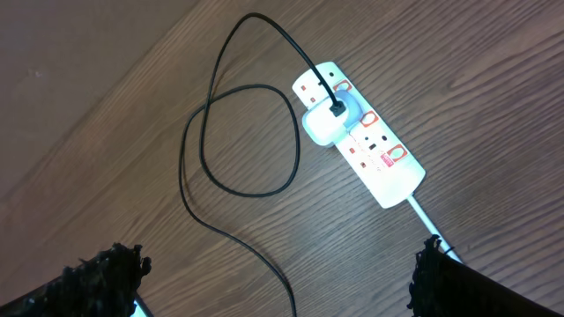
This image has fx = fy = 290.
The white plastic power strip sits 27.7 cm from the gripper's fingertips.
